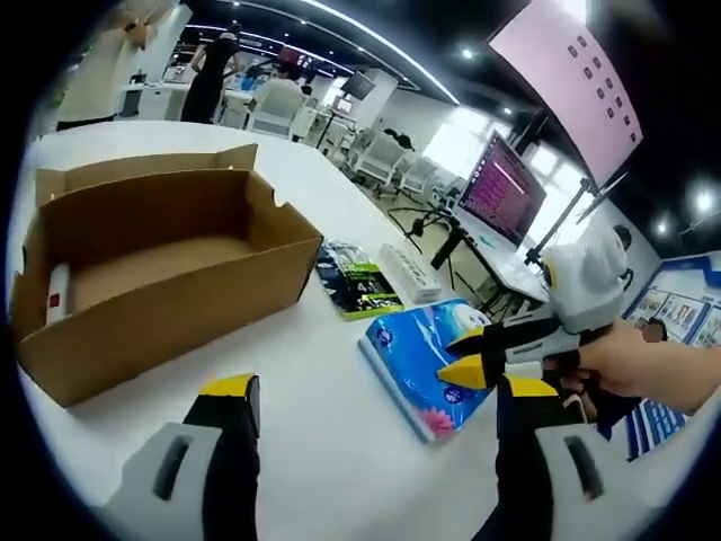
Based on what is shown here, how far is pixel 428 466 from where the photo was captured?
0.557 ft

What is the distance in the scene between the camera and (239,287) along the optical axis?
0.511 ft

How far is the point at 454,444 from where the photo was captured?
0.201 metres

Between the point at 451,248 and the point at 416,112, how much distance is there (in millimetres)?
5584

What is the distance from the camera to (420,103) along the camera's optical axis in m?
4.619

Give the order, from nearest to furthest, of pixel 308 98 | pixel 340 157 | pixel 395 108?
pixel 308 98 → pixel 340 157 → pixel 395 108

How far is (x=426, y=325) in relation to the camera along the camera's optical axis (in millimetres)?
254

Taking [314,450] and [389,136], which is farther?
[389,136]

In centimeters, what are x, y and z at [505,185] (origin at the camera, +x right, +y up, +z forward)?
(35.3, 24.0, 54.3)

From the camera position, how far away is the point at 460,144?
424.2 cm

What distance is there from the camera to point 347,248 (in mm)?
393

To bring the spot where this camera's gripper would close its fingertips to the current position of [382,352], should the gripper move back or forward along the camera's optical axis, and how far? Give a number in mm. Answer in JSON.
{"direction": "forward", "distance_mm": 96}

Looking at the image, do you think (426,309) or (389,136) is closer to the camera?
(426,309)

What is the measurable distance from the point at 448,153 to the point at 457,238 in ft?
15.154

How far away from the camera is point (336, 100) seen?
105.74 inches

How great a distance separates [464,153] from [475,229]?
465.7 centimetres

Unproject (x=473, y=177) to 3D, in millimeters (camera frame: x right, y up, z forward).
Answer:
(236, 230, 499)

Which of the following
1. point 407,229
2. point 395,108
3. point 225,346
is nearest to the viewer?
point 225,346

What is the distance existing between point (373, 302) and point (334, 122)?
3937 mm

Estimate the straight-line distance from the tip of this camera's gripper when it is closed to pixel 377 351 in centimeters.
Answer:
10.4

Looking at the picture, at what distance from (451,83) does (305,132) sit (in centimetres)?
318.3

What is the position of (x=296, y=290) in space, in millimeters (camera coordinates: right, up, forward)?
(-79, -16, 231)

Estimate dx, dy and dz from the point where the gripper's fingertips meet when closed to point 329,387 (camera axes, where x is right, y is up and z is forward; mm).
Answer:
(-39, -53, 74)

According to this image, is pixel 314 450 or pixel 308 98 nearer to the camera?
pixel 314 450

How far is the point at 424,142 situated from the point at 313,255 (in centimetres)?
551.7

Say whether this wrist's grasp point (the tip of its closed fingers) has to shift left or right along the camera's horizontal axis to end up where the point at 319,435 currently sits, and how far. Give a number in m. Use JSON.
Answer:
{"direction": "left", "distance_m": 0.042}

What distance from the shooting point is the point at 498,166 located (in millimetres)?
503
